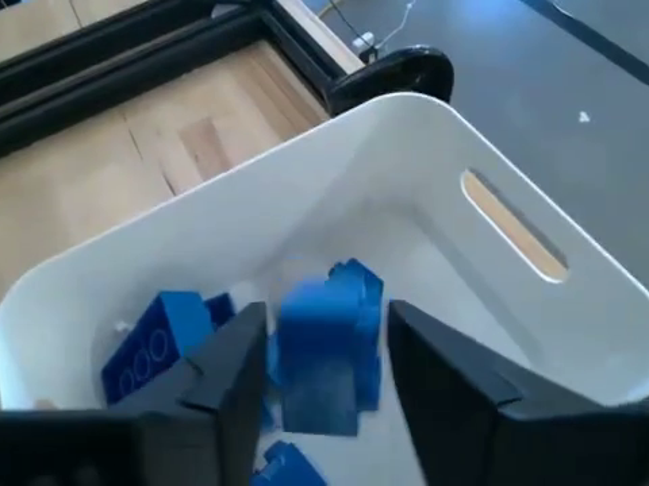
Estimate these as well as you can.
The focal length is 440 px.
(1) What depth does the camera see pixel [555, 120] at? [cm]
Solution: 146.2 cm
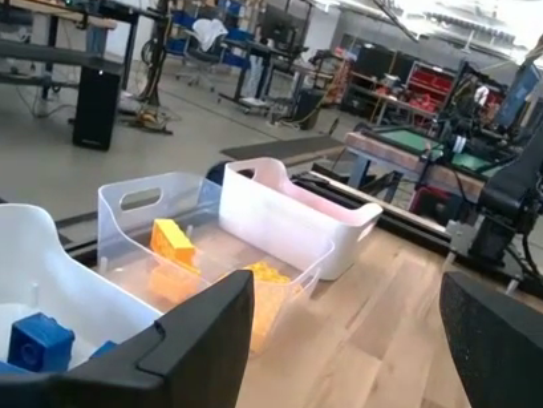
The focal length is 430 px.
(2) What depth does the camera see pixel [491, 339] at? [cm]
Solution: 7.7 cm
